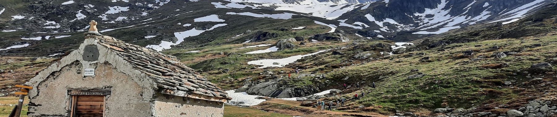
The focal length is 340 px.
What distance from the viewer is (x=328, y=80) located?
2329 inches

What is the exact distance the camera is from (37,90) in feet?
36.4

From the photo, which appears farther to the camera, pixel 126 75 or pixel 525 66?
pixel 525 66

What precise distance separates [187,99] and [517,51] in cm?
6709

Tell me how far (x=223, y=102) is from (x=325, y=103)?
30726 millimetres

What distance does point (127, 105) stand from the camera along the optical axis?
10898mm

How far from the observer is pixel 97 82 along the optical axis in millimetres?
11082

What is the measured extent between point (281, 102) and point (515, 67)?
32314 mm

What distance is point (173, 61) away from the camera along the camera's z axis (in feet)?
50.4

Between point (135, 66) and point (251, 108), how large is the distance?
108ft

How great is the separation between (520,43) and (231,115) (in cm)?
7207

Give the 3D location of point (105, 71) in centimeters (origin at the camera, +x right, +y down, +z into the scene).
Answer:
(-563, 43, 1110)

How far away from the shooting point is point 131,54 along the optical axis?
1188cm

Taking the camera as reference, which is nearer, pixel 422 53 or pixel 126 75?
pixel 126 75

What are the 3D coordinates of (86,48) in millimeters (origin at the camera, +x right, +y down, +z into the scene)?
(-6294, -330, 11188)

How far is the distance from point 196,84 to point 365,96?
1396 inches

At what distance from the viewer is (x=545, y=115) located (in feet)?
97.6

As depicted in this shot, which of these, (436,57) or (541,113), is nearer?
(541,113)

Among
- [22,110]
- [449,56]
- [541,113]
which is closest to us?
[22,110]

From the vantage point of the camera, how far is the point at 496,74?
4465cm

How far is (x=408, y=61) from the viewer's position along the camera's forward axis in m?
69.2

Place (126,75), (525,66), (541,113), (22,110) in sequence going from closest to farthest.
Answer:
(126,75)
(22,110)
(541,113)
(525,66)

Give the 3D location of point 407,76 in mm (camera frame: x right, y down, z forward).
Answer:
(19769, 2740, 52352)
